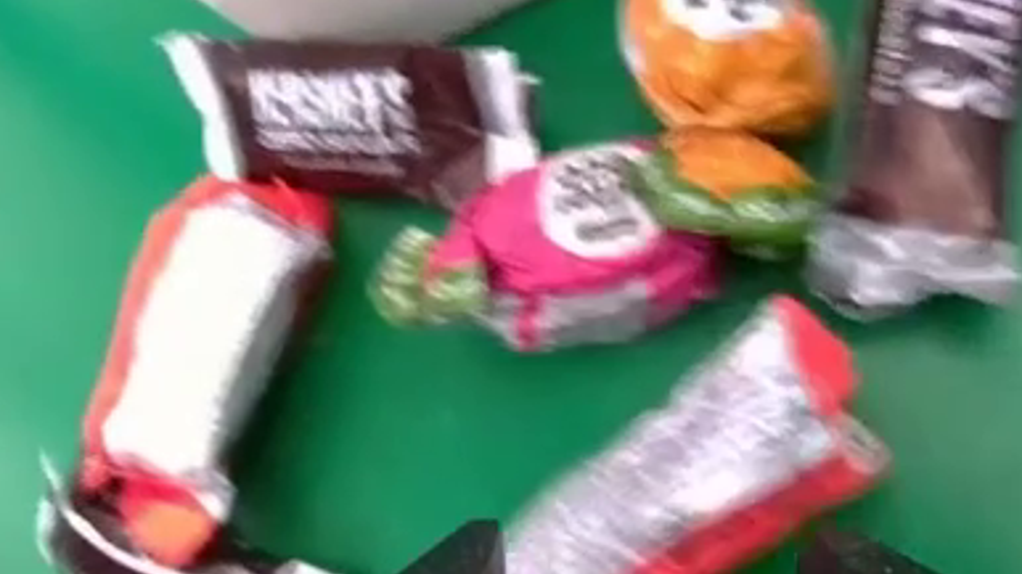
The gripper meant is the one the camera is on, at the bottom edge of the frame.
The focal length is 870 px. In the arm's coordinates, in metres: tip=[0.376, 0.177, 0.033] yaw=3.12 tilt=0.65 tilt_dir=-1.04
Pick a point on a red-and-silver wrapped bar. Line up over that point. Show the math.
Red-and-silver wrapped bar: at (689, 506)
Where the gripper would land: (666, 563)
Gap right in the image ≈ 0.004 m
Gap up in the image ≈ 0.008 m
Image right, in the arm's axes = (cos(yaw), sin(yaw)) = (cos(3.12), sin(3.12)) = (-1.000, 0.022)
Image up, in the arm's axes = (-sin(yaw), cos(yaw)) = (-0.022, -1.000)
Move = gap right * image right + gap up * image up = 0.004 * (-1.000, 0.022) + 0.008 * (-0.022, -1.000) = (-0.004, -0.008) m
Target = tip + move = (0.376, 0.177) + (-0.004, -0.008) = (0.372, 0.169) m
Distance to move = sqrt((-0.004)^2 + (-0.008)^2) = 0.009 m
Lined up before moving (within 0.02 m)? 0.009 < 0.02, so yes
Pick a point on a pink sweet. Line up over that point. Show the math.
Pink sweet: at (559, 244)
Where the gripper would land: (666, 563)
Gap right in the image ≈ -0.017 m
Gap up in the image ≈ 0.049 m
Image right, in the arm's axes = (cos(yaw), sin(yaw)) = (cos(3.12), sin(3.12)) = (-1.000, 0.022)
Image up, in the arm's axes = (-sin(yaw), cos(yaw)) = (-0.022, -1.000)
Move = gap right * image right + gap up * image up = -0.017 * (-1.000, 0.022) + 0.049 * (-0.022, -1.000) = (0.016, -0.049) m
Target = tip + move = (0.376, 0.177) + (0.016, -0.049) = (0.392, 0.128) m
Distance to move = sqrt(0.016^2 + (-0.049)^2) = 0.052 m
Lined up before moving (within 0.02 m)? 0.052 >= 0.02, so no
